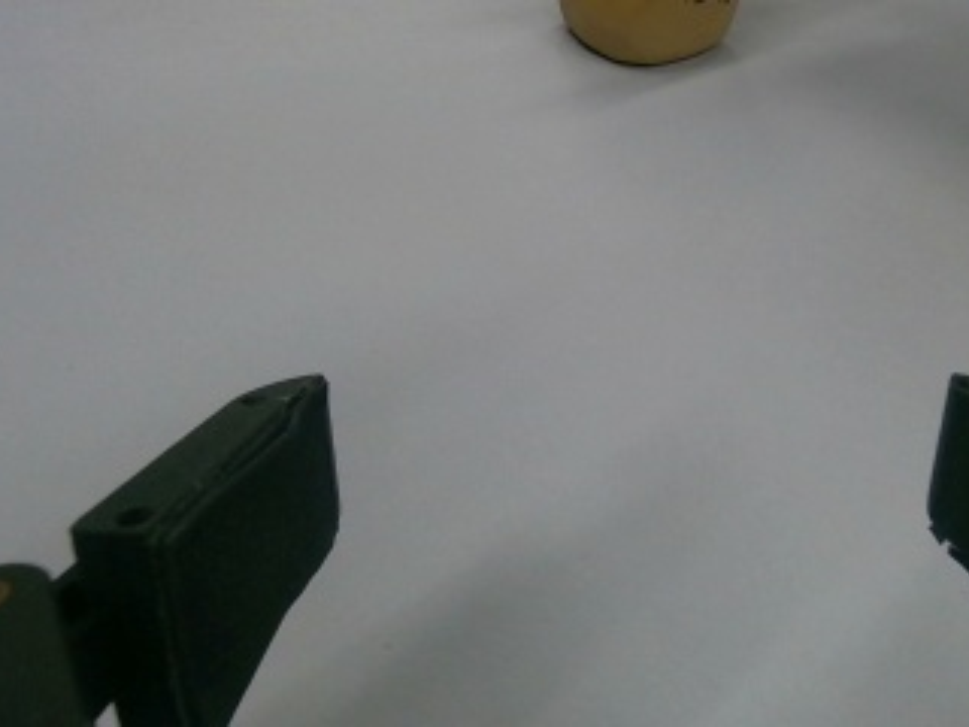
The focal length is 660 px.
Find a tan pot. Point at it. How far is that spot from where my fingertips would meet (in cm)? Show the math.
Where the fingertips would meet: at (620, 401), depth ≈ 11.2 cm
Tan pot: at (643, 31), depth ≈ 28.2 cm
Ahead = object depth − fingertip depth = 28.2 − 11.2 = 17.0 cm
Right of the fingertips ≈ 2.6 cm
Down from the fingertips ≈ -14.9 cm
Distance = √(ahead² + right² + down²) = √(17.0² + 2.6² + (-14.9)²) = 22.8 cm
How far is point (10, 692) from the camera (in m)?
0.05
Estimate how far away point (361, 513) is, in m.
0.14
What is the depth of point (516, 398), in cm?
16.8
